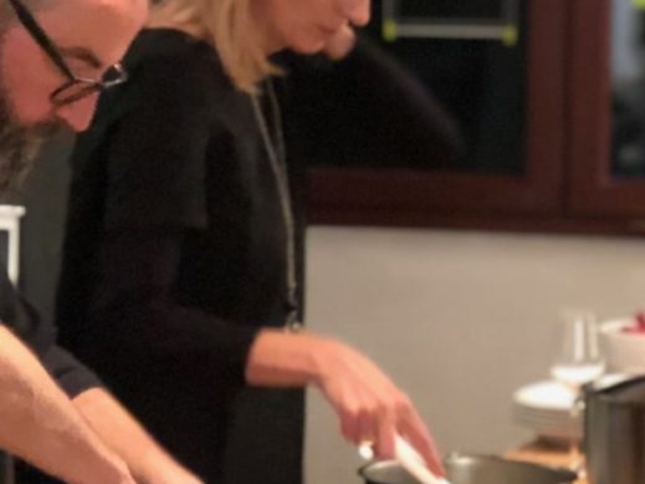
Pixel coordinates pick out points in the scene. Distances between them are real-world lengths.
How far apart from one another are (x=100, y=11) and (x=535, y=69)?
3.10 m

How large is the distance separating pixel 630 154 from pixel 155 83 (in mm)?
2507

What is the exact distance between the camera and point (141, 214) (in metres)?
2.84

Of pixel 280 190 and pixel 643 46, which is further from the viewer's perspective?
pixel 643 46

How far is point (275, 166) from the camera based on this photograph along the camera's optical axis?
3044mm

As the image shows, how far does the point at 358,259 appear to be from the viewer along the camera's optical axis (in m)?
5.29

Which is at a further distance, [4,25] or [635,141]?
[635,141]

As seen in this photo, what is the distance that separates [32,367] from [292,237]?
1.24 metres

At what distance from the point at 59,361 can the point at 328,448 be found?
302 centimetres

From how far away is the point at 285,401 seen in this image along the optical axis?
3097mm

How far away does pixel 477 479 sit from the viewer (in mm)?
2670

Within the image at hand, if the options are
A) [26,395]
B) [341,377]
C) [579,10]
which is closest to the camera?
[26,395]

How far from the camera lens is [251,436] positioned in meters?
3.05

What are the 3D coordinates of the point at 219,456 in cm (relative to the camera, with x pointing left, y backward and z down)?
(15, -302, 31)

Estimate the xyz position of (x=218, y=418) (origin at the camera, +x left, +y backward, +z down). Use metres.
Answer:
(0.15, -3.00, 0.25)

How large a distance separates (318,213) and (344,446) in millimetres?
598

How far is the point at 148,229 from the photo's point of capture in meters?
2.84

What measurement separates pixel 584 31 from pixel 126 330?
2487 mm

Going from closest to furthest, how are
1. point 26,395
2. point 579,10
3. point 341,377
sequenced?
point 26,395, point 341,377, point 579,10

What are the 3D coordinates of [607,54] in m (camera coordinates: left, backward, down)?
(-0.70, -5.11, -0.46)

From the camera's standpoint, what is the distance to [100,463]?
6.38 ft

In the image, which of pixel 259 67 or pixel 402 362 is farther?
pixel 402 362

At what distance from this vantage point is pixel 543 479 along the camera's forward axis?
2.58 meters
